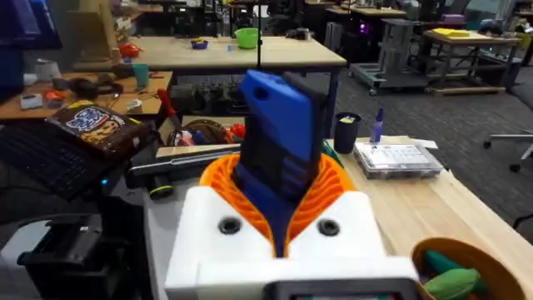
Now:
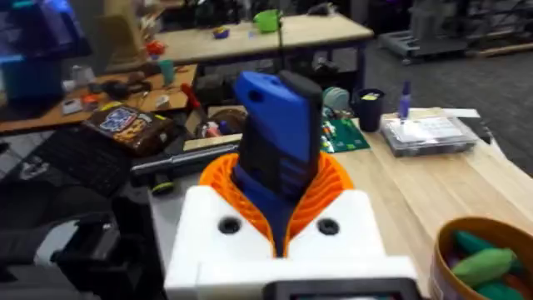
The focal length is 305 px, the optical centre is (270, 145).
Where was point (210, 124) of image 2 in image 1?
[184, 133]
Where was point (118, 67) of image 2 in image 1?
[87, 66]
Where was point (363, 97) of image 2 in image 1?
[340, 120]
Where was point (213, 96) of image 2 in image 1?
[185, 105]
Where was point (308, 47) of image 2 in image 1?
[284, 67]
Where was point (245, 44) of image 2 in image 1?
[223, 57]
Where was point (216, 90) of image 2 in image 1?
[188, 100]
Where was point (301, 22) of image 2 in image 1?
[279, 43]
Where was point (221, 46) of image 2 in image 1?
[199, 56]
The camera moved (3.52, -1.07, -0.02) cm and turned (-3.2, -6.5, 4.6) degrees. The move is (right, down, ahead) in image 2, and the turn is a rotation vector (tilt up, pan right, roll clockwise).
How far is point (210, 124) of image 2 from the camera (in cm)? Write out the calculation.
Match in image 1: (184, 133)
Lens distortion: small
Corrected for the turn = (184, 133) rotated by (3.2, 6.5, -4.6) degrees = (219, 122)
Parallax in x = 219 - 210 = 9 px, too small to triangulate
Depth ≈ 128.0 cm
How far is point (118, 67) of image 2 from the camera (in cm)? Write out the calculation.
Match in image 1: (87, 66)
Lens distortion: small
Corrected for the turn = (87, 66) rotated by (3.2, 6.5, -4.6) degrees = (123, 66)
Parallax in x = 123 - 118 = 5 px, too small to triangulate
Depth ≈ 228.8 cm
